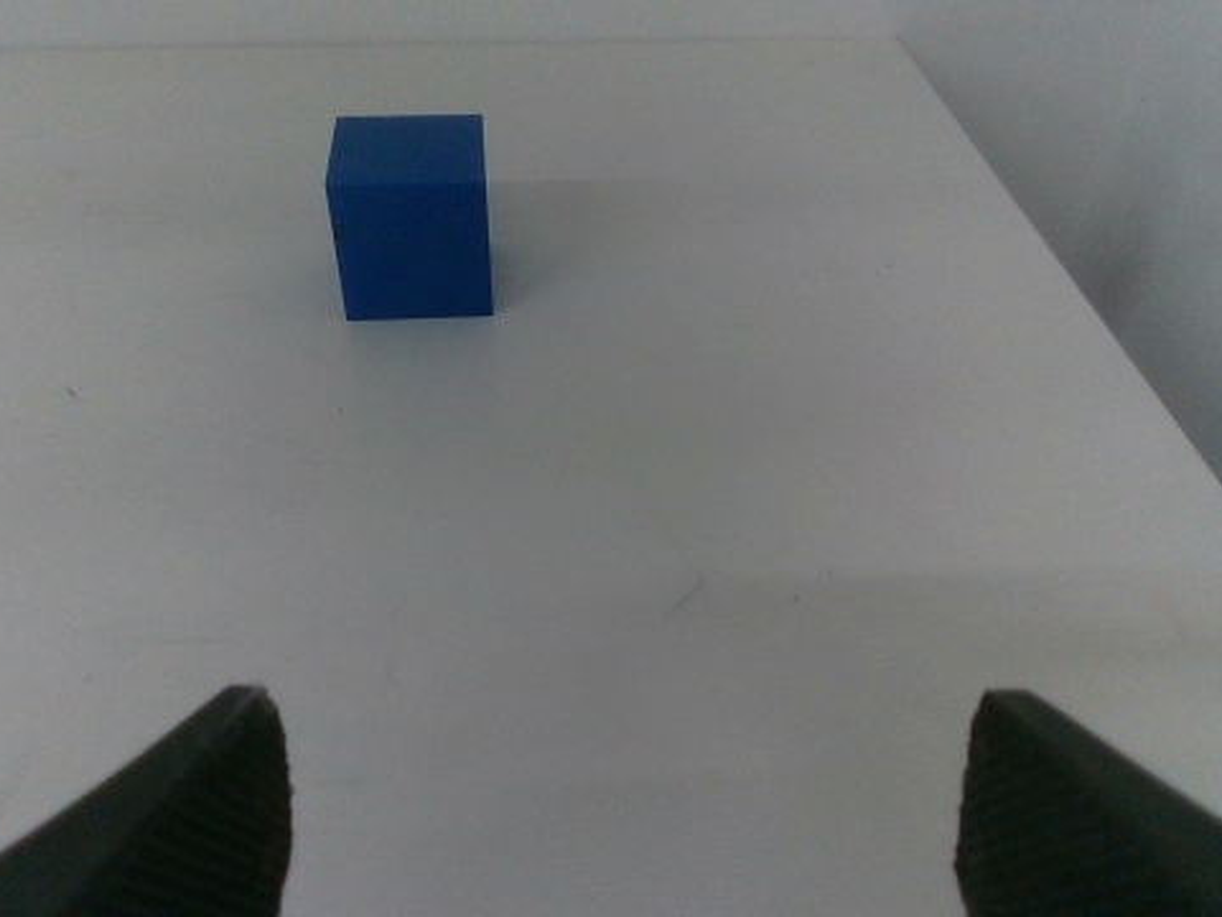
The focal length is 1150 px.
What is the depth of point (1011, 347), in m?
0.380
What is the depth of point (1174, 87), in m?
0.565
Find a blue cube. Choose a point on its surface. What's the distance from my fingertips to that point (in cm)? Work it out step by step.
Where the fingertips would meet: pixel (624, 775), depth ≈ 11.9 cm
Blue cube: pixel (411, 215), depth ≈ 36.9 cm
Forward = object depth − fingertip depth = 36.9 − 11.9 = 25.0 cm
Right of the fingertips ≈ -5.3 cm
Down from the fingertips ≈ -11.2 cm
Distance = √(forward² + right² + down²) = √(25.0² + (-5.3)² + (-11.2)²) = 27.9 cm
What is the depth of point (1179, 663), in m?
0.274
